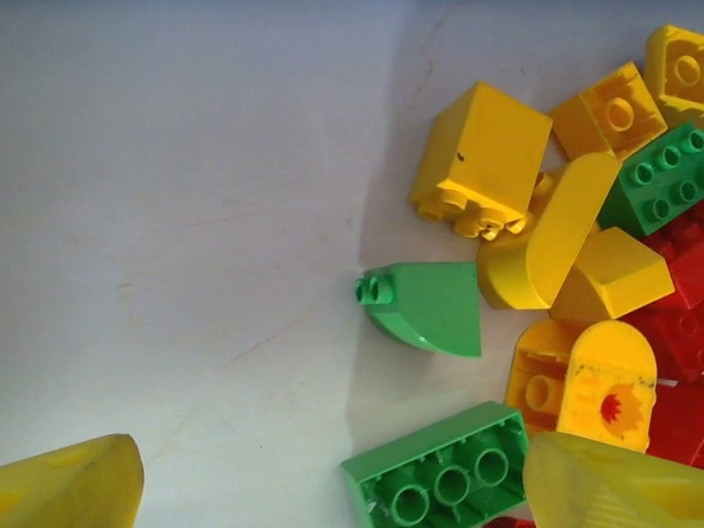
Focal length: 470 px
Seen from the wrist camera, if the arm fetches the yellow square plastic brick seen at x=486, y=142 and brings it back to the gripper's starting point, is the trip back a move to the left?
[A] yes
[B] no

A

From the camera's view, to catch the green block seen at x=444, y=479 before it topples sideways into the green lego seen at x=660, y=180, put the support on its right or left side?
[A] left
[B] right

B

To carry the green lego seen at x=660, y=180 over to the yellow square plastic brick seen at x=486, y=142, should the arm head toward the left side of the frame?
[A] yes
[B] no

A

